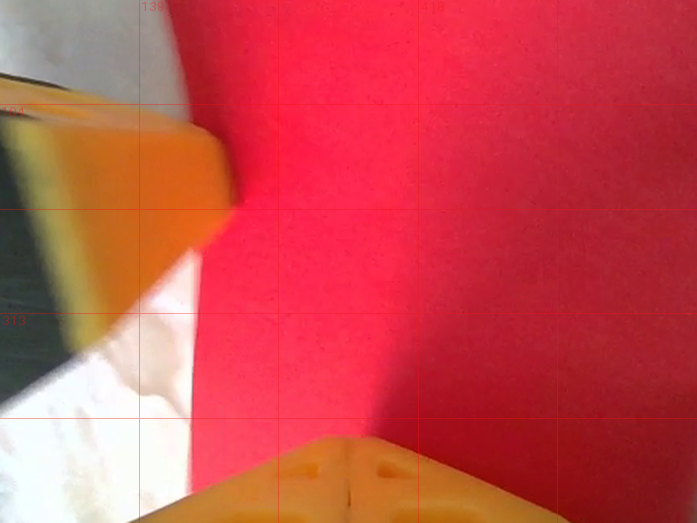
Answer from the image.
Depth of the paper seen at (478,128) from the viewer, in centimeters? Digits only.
7.6

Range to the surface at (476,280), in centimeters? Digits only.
8.2

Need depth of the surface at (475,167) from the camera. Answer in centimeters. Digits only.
7.8

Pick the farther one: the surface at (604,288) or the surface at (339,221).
surface at (339,221)

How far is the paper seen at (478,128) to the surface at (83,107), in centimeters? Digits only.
5.9

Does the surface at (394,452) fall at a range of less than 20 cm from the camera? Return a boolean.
True

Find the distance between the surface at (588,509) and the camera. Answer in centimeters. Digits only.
7.9

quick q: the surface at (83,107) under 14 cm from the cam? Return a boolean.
True

